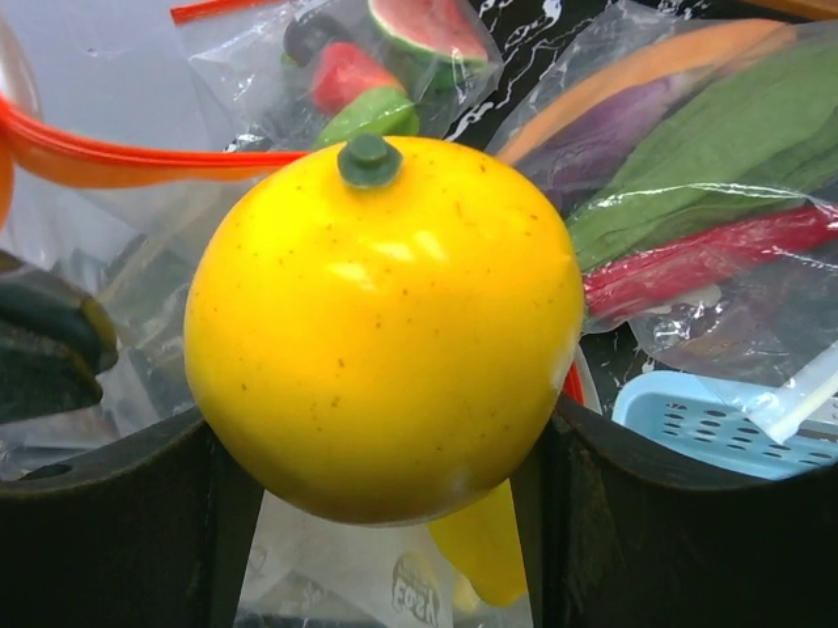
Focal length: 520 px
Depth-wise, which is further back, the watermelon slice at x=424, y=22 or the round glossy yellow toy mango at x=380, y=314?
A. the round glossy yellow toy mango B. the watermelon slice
B
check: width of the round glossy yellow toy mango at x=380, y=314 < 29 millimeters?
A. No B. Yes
A
